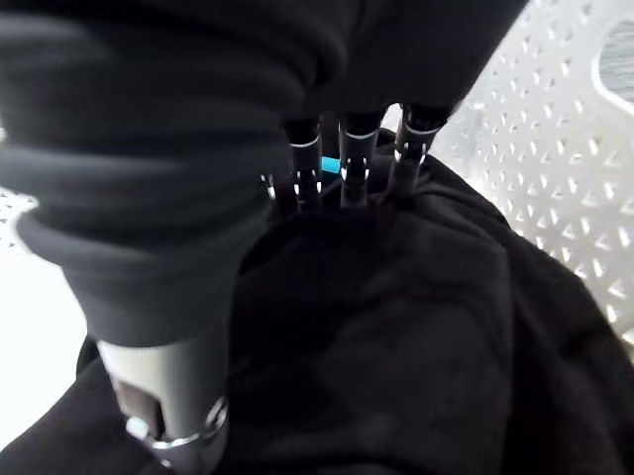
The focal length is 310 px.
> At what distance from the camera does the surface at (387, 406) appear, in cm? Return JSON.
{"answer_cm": 9.6}
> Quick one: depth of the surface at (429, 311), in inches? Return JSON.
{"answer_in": 4.6}
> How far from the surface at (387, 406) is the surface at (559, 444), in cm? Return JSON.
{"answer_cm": 5.7}
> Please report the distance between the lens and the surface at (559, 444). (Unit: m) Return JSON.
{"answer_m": 0.098}
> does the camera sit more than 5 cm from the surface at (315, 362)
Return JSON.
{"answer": true}
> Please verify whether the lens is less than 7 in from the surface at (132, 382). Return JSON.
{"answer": true}
